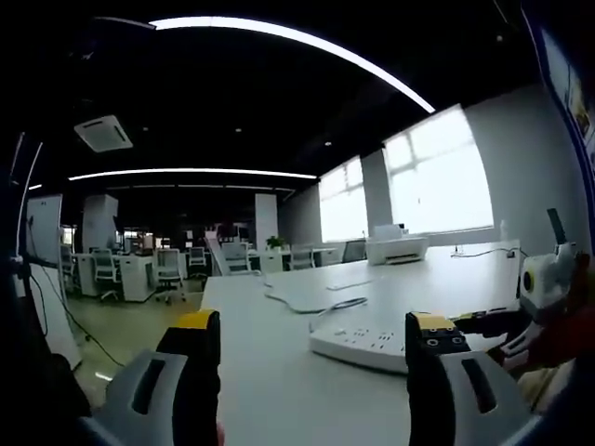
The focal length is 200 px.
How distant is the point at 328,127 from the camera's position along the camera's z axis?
3.163m

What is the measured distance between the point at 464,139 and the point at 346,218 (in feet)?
10.307

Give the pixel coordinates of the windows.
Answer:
(438, 177)

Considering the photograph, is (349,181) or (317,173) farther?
(317,173)

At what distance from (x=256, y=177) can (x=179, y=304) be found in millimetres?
3954

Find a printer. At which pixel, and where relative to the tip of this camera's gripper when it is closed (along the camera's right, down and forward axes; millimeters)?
(399,248), offset (620, 112, 1115)

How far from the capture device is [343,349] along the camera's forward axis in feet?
0.748

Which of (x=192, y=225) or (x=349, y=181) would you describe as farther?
(x=192, y=225)

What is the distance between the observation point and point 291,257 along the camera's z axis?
11.685 feet

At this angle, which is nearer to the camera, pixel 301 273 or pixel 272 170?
pixel 301 273

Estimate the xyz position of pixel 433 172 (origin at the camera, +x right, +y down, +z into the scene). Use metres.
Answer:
(1.978, -0.836, 2.579)

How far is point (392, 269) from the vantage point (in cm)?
100.8

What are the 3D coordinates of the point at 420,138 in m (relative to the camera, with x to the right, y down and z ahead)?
(1.896, -1.465, 2.708)

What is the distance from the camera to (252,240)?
6.336 meters

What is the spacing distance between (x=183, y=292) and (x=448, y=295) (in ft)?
14.201

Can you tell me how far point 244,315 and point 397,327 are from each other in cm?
37.1

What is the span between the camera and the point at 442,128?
2.312 m

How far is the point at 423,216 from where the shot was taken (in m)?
2.803

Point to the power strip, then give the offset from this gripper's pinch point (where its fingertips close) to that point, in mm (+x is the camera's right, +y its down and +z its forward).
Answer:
(372, 347), offset (86, 111, 88)

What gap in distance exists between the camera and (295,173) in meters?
4.818
